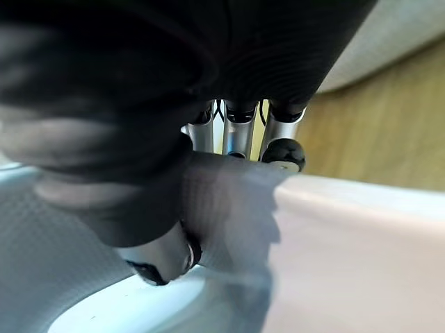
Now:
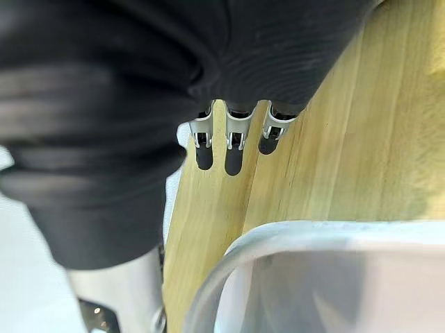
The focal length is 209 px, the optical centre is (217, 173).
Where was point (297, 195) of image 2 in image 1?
hidden
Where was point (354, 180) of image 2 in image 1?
hidden
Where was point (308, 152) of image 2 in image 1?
hidden
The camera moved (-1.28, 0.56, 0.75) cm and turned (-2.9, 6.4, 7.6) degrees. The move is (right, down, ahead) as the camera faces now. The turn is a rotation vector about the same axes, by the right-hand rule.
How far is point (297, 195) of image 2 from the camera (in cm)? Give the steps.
Same point in image 1: hidden, so can't triangulate
Estimated depth ≈ 16.2 cm
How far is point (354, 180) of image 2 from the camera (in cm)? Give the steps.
Same point in image 1: hidden, so can't triangulate
Estimated depth ≈ 11.8 cm
